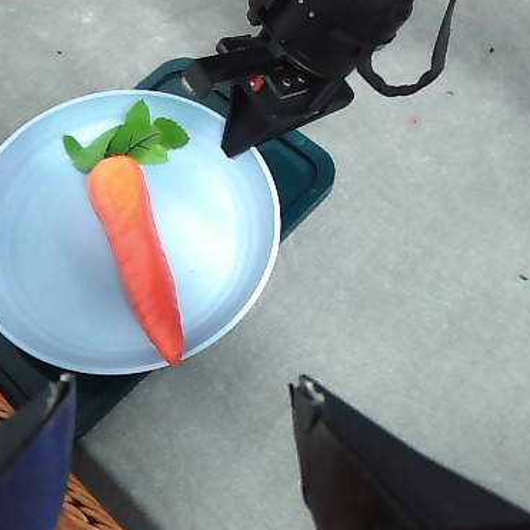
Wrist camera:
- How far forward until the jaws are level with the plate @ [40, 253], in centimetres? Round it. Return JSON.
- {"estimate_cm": 30}
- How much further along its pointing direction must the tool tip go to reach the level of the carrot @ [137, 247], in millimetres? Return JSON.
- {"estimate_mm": 268}
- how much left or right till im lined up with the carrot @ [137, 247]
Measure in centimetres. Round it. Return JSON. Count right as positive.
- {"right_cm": -3}
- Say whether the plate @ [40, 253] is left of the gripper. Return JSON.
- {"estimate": true}
